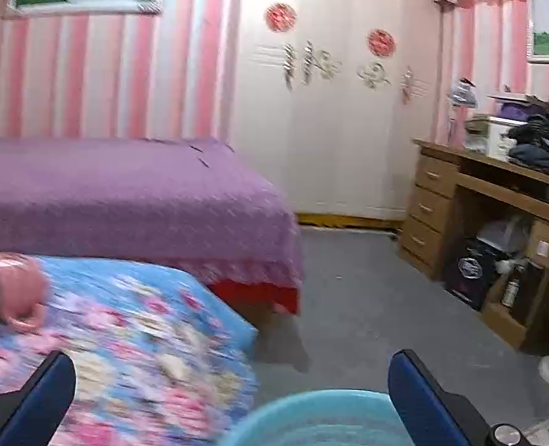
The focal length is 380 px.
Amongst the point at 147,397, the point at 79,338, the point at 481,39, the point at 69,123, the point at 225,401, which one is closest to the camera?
the point at 147,397

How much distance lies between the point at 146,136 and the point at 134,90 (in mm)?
386

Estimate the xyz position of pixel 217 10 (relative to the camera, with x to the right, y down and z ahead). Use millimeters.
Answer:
(-406, -1723, 2716)

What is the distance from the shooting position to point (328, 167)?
8.729 feet

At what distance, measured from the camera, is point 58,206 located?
973 mm

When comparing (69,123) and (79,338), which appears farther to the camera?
(69,123)

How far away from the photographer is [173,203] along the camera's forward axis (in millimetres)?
1067

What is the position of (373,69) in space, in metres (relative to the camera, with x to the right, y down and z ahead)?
(0.733, -1.105, 2.546)

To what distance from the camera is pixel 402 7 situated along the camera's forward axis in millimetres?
2471

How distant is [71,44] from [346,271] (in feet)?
8.623

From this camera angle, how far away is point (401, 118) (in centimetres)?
270.0

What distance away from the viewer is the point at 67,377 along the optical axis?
0.302ft

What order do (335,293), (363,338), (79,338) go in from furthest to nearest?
(335,293) > (363,338) > (79,338)

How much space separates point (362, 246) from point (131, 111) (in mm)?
2007

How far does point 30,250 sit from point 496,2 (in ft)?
9.910

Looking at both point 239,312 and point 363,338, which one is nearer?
point 239,312

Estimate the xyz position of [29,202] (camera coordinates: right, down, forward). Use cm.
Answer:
(-71.2, -7.2, 95.3)

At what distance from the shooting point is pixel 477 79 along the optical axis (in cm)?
233.0

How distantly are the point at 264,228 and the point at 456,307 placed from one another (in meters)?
1.190

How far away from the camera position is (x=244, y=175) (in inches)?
56.20

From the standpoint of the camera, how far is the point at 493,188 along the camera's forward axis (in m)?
1.599

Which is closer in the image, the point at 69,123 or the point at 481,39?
the point at 481,39

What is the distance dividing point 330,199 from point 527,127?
5.082ft
